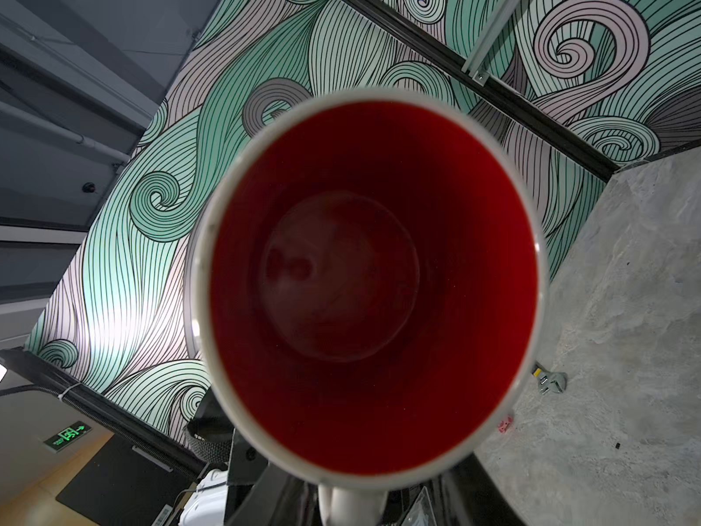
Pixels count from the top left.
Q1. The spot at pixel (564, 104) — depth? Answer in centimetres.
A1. 58.0 centimeters

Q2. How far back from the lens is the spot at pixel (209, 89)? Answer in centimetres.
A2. 68.8 centimeters

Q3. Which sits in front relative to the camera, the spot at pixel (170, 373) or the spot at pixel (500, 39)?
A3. The spot at pixel (500, 39)

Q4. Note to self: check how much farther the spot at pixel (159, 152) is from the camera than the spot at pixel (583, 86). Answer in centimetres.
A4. 17.5 centimeters

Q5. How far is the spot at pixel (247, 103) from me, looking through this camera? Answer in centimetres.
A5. 68.7 centimeters

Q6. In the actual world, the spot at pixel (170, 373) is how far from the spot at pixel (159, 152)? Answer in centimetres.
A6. 46.8 centimeters

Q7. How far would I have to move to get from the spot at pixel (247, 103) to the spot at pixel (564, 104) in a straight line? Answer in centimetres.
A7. 68.5 centimeters

